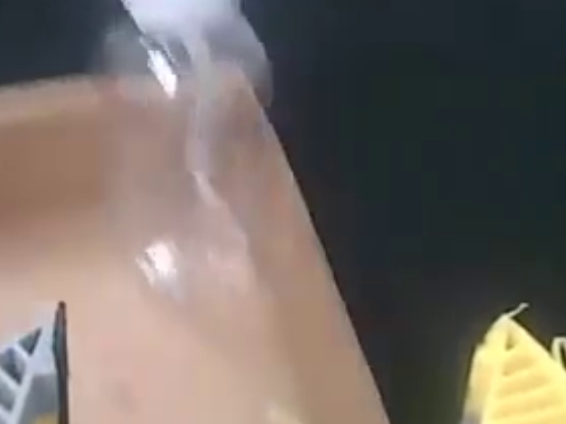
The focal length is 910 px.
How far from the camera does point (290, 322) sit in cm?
32.3

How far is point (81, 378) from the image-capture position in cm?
32.8

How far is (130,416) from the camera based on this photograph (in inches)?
12.63

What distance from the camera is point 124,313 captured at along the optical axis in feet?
1.139

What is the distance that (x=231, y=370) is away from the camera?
331mm

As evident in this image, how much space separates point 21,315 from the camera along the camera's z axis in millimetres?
342

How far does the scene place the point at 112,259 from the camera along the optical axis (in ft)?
1.185

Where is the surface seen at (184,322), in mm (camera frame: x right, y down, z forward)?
(-37, 42, 343)

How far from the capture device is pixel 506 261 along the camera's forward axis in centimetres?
37.2

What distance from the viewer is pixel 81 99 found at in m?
0.316
